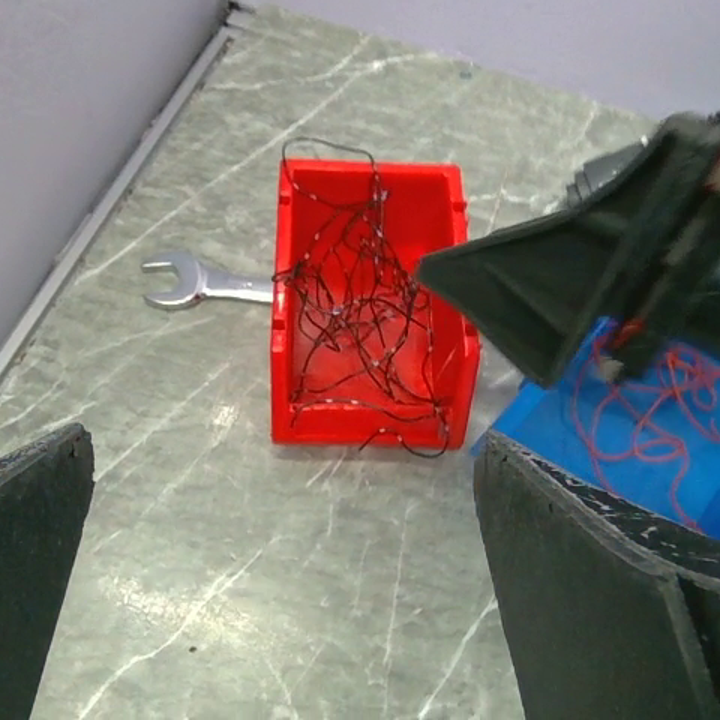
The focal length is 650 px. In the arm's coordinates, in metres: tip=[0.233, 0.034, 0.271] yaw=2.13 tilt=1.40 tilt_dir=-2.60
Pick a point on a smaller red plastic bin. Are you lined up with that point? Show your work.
Smaller red plastic bin: at (425, 206)
Where the gripper would land if it went straight down: (259, 612)
Error right in the picture ≈ 0.099 m
Error up in the picture ≈ 0.256 m
Picture right, in the arm's axes = (cos(yaw), sin(yaw)) = (cos(2.13), sin(2.13)) = (-0.531, 0.848)
Picture up, in the arm's axes = (-sin(yaw), cos(yaw)) = (-0.848, -0.531)
Move = error right * picture right + error up * picture up = 0.099 * (-0.531, 0.848) + 0.256 * (-0.848, -0.531) = (-0.270, -0.052) m
New position = tip + move = (0.233, 0.034) + (-0.270, -0.052) = (-0.037, -0.018) m
Length of the move = sqrt((-0.270)^2 + (-0.052)^2) = 0.275 m
Lined up (within 0.02 m)? 0.275 >= 0.02, so no
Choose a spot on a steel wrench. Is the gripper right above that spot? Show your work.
Steel wrench: at (203, 284)
Where the gripper would land if it went straight down: (259, 612)
Error right in the picture ≈ -0.053 m
Error up in the picture ≈ 0.225 m
Picture right, in the arm's axes = (cos(yaw), sin(yaw)) = (cos(2.13), sin(2.13)) = (-0.531, 0.848)
Picture up, in the arm's axes = (-sin(yaw), cos(yaw)) = (-0.848, -0.531)
Move = error right * picture right + error up * picture up = -0.053 * (-0.531, 0.848) + 0.225 * (-0.848, -0.531) = (-0.163, -0.164) m
New position = tip + move = (0.233, 0.034) + (-0.163, -0.164) = (0.070, -0.130) m
Length of the move = sqrt((-0.163)^2 + (-0.164)^2) = 0.231 m
Lined up (within 0.02 m)? 0.231 >= 0.02, so no
